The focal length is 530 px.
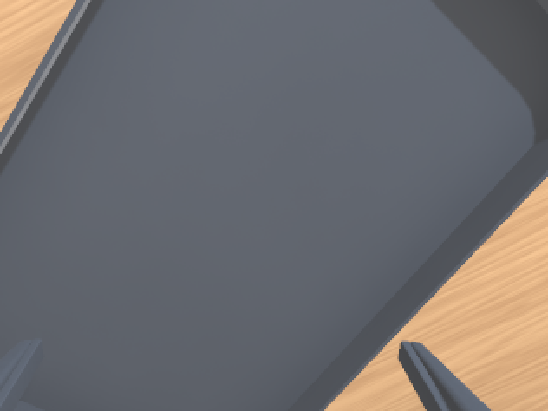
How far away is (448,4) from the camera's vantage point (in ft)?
0.741

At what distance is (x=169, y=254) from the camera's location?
234mm

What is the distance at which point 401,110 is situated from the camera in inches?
9.30

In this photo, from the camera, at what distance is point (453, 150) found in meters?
0.248

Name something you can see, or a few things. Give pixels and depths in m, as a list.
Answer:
- tray (254, 156): 0.228 m

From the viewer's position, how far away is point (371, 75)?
0.228 meters

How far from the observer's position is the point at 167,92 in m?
0.212
